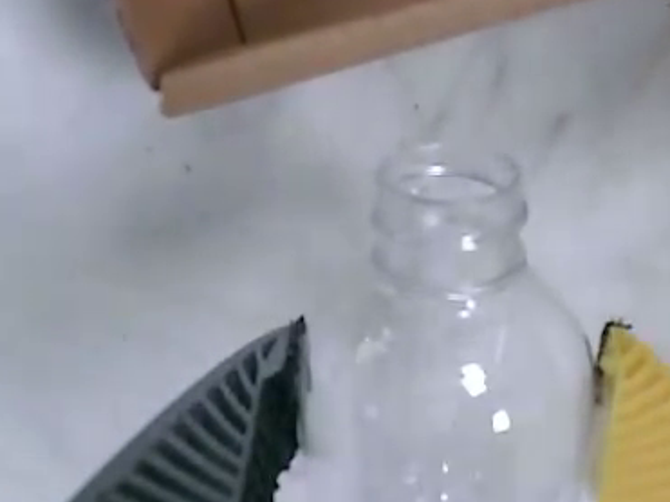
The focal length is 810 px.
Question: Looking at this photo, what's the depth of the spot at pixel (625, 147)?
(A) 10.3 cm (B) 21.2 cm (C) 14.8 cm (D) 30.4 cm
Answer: C

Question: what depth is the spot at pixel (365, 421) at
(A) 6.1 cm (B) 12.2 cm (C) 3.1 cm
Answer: B

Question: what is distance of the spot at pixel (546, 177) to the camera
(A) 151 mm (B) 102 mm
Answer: A

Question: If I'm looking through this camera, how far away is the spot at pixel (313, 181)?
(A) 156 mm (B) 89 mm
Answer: A

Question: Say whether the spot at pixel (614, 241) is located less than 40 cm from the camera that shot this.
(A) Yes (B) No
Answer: A

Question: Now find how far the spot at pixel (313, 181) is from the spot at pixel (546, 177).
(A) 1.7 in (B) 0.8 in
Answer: A

